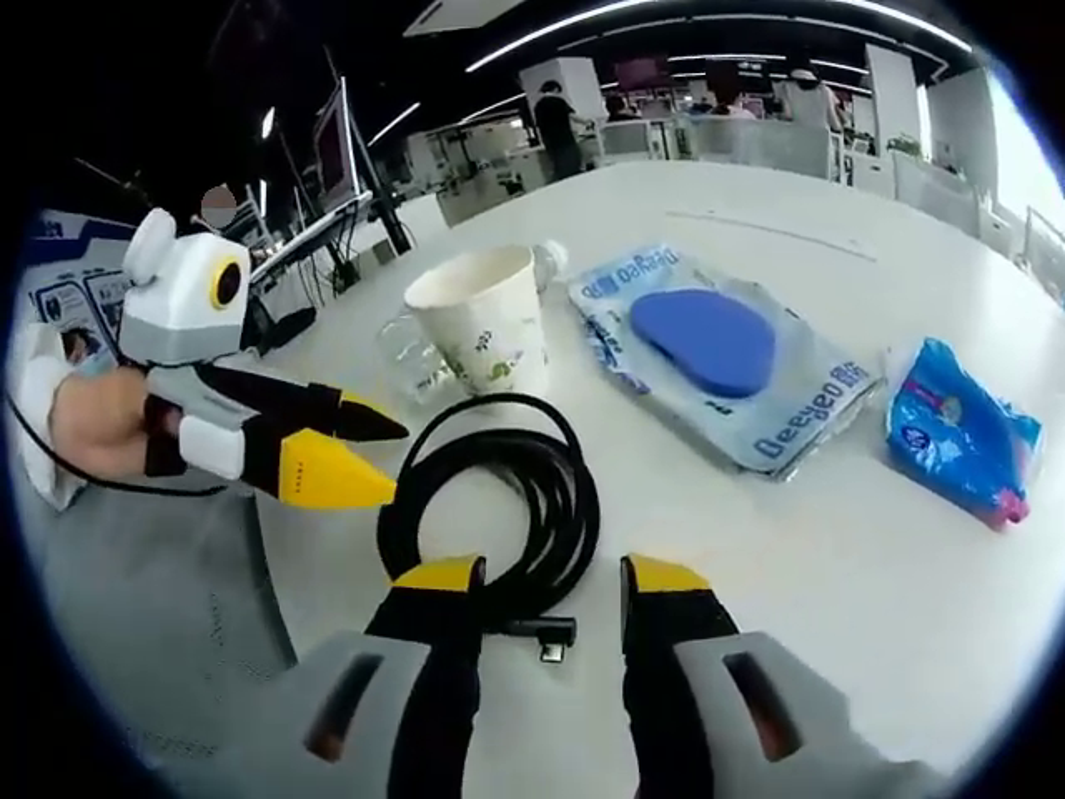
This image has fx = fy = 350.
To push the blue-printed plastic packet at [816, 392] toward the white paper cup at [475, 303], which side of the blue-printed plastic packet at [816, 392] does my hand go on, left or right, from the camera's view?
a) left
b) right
b
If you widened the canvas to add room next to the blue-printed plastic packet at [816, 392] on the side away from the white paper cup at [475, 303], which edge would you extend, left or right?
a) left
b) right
b
